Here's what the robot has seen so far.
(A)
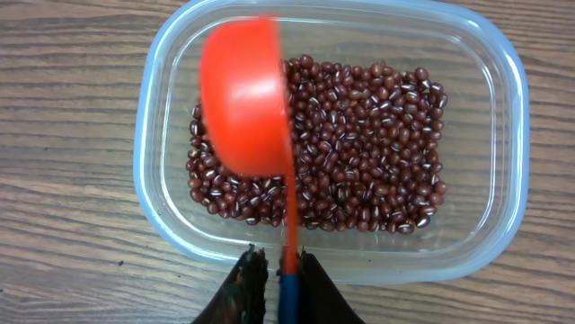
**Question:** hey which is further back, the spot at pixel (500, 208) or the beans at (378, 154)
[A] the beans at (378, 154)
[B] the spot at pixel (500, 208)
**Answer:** [A]

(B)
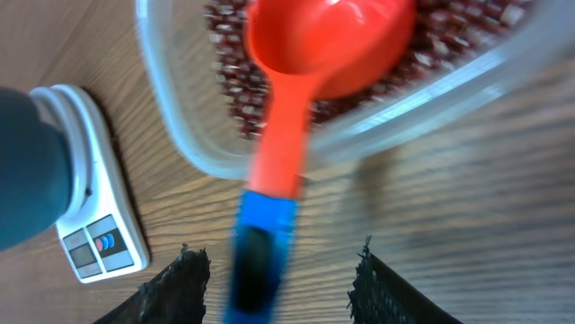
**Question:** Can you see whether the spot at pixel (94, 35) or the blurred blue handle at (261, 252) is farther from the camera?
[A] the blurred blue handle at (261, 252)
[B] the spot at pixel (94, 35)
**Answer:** [B]

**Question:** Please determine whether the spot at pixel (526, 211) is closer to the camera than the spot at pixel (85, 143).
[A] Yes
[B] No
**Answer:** [A]

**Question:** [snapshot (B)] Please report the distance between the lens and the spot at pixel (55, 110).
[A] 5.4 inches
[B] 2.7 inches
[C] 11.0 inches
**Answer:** [C]

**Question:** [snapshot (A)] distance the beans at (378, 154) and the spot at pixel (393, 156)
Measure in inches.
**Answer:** 0.3 inches.

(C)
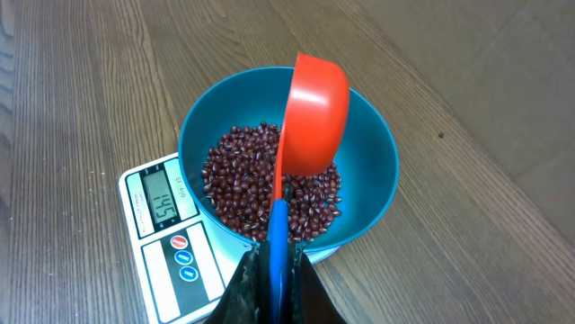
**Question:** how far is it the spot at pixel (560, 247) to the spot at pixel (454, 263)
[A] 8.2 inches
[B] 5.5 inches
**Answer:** [B]

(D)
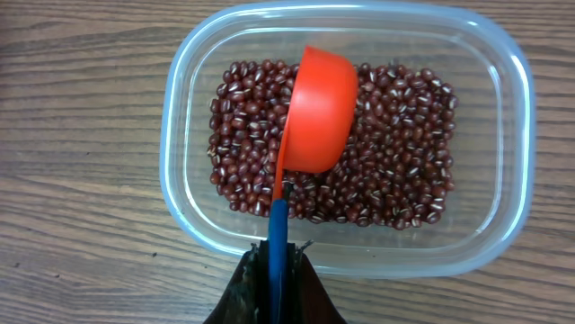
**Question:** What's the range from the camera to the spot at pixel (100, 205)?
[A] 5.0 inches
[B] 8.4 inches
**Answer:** [B]

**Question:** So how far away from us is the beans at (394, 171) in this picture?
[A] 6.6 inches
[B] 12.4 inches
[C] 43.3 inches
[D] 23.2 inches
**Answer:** [A]

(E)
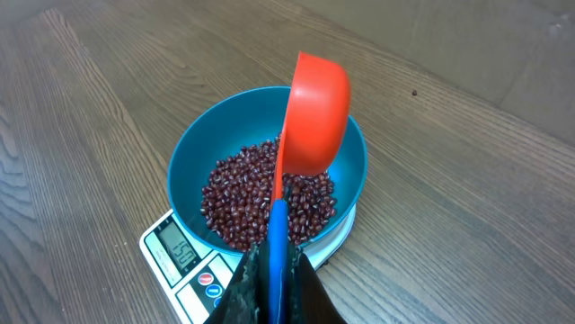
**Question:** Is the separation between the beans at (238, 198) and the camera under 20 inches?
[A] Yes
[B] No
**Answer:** [A]

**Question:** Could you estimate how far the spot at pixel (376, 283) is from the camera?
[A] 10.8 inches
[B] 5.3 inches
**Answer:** [A]

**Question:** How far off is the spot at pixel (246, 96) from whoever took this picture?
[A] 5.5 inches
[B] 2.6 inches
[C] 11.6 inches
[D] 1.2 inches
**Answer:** [C]

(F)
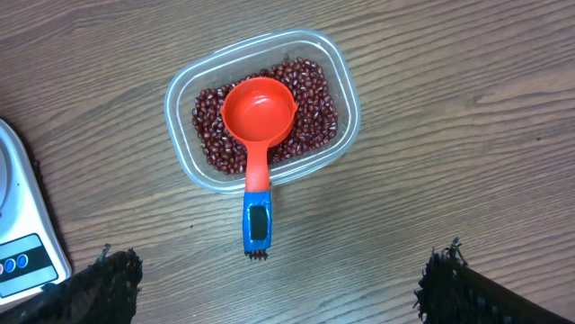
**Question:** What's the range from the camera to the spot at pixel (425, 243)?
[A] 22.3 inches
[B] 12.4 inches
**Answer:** [B]

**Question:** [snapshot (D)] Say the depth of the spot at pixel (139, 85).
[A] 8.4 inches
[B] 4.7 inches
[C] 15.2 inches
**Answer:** [A]

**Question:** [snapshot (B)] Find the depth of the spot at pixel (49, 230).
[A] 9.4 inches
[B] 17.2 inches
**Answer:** [B]

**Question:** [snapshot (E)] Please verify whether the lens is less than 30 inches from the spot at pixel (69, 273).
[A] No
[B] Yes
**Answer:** [B]

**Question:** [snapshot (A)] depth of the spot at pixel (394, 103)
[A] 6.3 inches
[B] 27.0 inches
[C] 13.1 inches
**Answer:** [A]

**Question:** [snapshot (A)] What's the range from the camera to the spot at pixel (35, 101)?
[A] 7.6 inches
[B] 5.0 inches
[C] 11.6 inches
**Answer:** [A]

